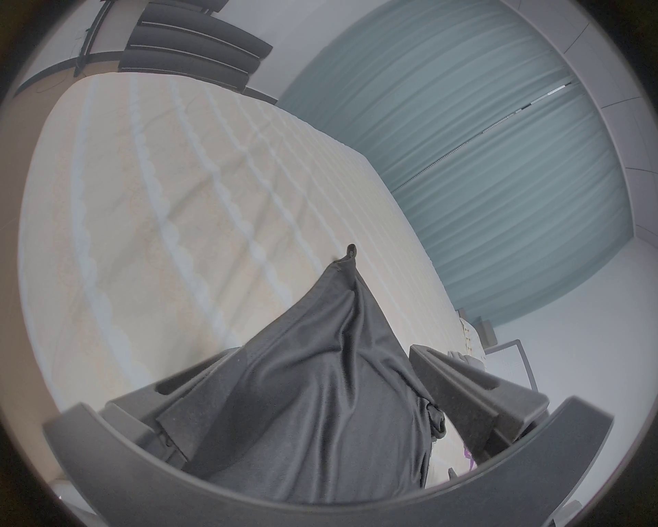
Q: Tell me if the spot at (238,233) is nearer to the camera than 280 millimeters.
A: Yep
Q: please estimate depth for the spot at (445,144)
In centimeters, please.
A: 106.9
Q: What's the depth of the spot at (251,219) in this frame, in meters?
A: 0.197
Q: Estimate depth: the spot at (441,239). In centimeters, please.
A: 136.0
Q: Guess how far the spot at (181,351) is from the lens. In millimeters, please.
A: 97
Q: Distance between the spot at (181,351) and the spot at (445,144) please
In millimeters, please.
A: 1721
